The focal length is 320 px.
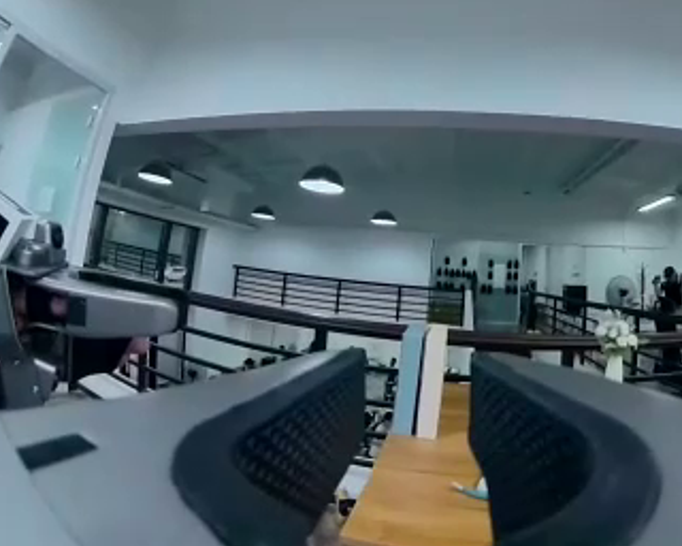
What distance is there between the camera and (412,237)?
6448 millimetres

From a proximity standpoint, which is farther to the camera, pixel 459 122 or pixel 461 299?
pixel 461 299

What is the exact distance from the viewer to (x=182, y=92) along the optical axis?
2091mm

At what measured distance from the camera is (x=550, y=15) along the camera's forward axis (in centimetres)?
123.9

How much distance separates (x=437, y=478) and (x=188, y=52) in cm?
290.8

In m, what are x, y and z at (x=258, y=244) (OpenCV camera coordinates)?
(-1.820, -0.599, 7.309)

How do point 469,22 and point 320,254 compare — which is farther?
point 320,254

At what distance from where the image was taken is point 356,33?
5.381 feet

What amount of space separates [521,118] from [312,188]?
8.016ft

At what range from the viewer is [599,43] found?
45.23 inches

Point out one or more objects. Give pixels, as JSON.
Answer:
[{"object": "pouch", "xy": [472, 491]}]

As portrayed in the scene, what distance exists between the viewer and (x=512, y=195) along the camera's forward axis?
18.486 feet

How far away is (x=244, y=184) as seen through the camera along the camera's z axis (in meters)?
5.931

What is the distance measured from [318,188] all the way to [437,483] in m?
3.109

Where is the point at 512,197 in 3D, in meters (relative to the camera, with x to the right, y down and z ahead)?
(3.369, -1.407, 5.637)

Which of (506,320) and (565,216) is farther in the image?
(506,320)

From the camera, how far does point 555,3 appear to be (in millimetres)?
1219

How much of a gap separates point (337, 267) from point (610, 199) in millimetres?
5816
